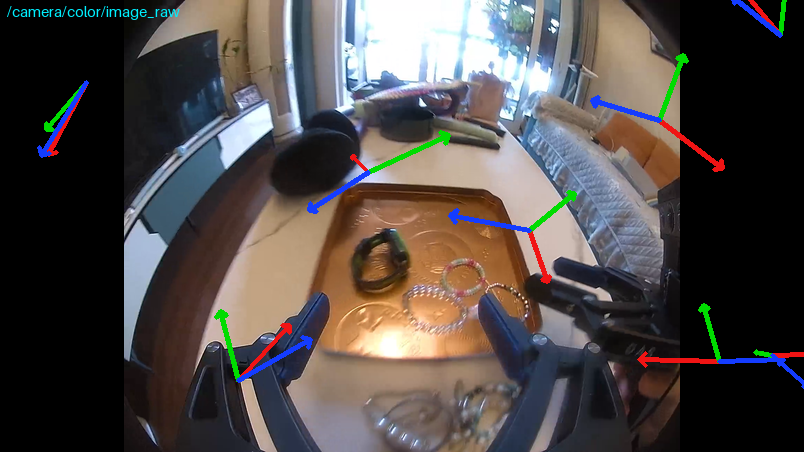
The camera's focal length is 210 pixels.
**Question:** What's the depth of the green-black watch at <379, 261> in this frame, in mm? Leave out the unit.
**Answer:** 253

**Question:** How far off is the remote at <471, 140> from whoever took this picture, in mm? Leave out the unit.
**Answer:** 502

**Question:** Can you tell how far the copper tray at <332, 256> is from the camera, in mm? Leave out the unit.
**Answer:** 252

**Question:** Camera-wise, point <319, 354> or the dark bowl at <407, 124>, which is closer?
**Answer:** point <319, 354>

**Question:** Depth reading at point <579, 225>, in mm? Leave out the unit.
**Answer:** 822

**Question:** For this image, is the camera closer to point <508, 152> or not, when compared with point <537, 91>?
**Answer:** yes

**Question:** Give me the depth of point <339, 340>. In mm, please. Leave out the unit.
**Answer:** 186

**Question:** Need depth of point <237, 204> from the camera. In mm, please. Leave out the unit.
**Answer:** 930

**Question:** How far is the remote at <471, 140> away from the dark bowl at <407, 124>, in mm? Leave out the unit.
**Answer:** 176

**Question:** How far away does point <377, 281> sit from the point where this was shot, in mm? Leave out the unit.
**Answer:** 217

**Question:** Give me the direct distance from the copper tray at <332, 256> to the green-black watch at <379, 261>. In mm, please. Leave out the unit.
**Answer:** 59

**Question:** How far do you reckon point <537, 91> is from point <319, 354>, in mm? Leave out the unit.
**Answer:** 1852

